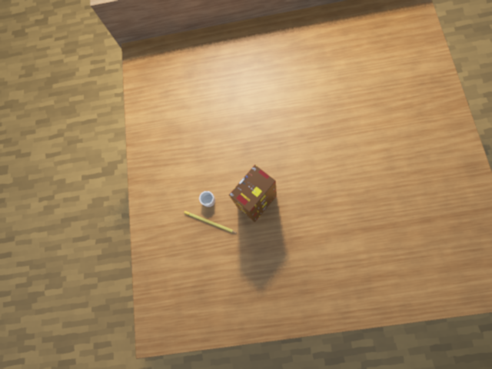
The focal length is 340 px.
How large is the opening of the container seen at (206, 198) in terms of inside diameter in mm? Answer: 33 millimeters
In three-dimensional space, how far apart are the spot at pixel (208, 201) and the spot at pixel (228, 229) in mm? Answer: 92 millimeters
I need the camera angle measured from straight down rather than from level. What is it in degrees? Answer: 16 degrees
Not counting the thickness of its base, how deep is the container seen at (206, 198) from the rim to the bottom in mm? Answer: 27 millimeters
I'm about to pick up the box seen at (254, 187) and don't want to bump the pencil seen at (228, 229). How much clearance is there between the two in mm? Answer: 49 millimeters
